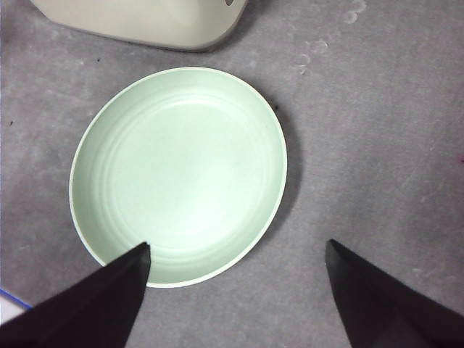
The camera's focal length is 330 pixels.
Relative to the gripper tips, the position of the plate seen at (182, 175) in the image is higher.
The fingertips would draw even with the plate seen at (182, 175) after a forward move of 18.2 cm.
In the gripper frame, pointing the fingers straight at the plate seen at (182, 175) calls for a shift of 5.3 cm to the left and 4.1 cm down.
